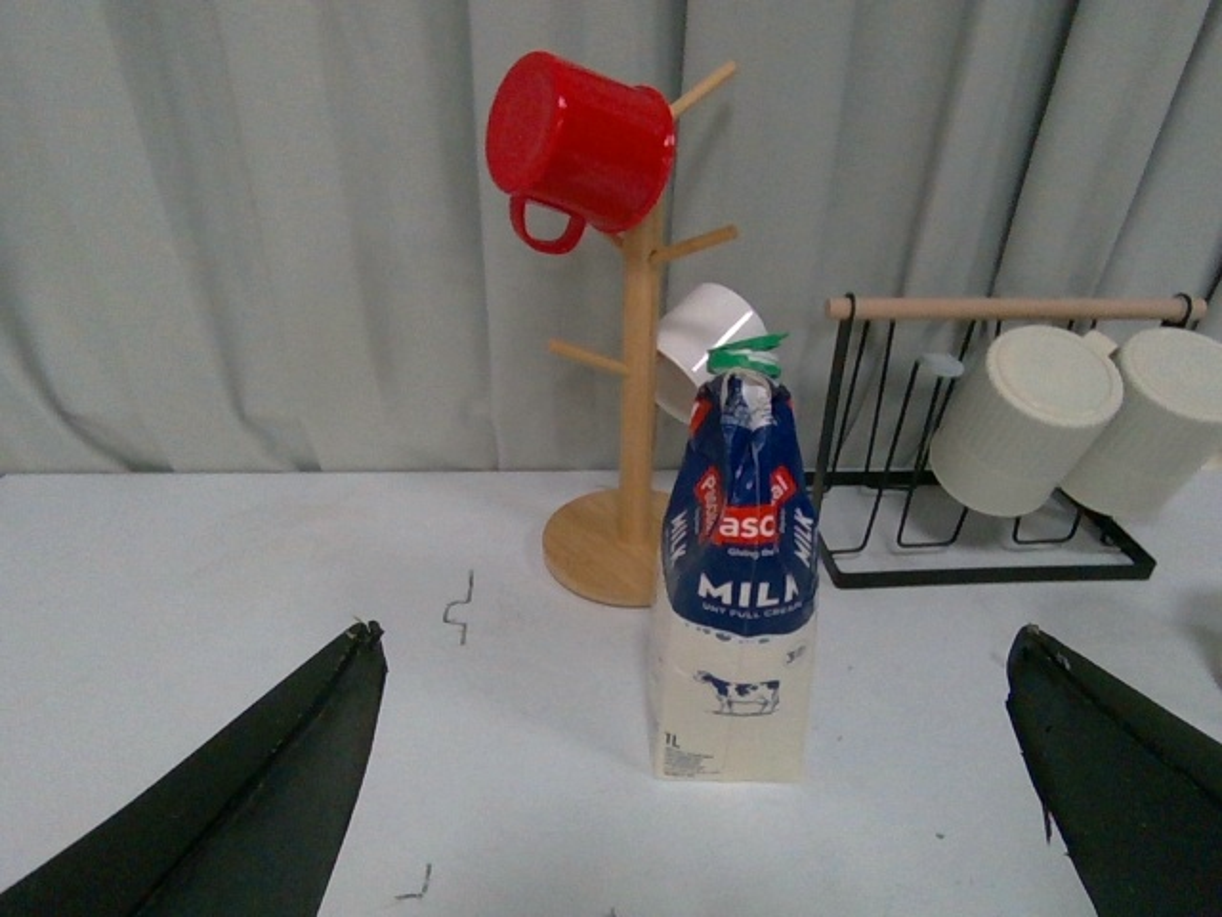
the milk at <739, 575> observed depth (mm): 302
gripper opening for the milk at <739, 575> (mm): 67
